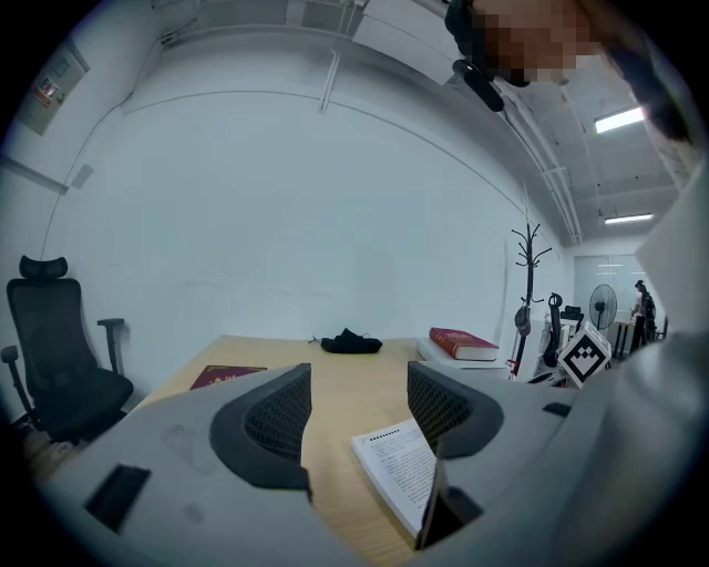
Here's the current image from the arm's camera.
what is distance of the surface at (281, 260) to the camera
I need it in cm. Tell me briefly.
Relative to the camera, the surface at (281, 260) sits at a depth of 67.7 cm.
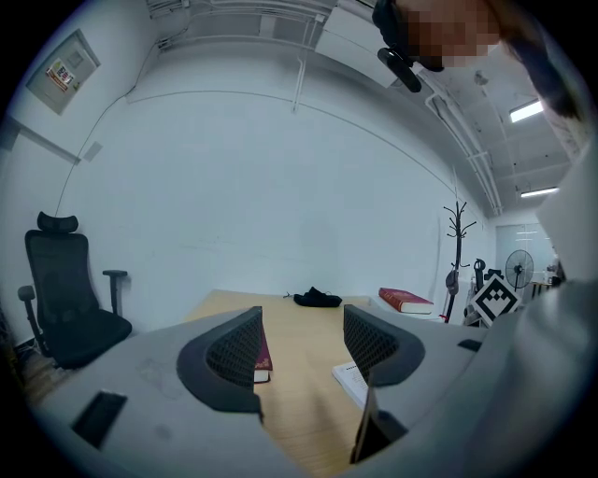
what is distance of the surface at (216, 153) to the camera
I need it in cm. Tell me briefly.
Relative to the camera, the surface at (216, 153) sits at a depth of 68.4 cm.
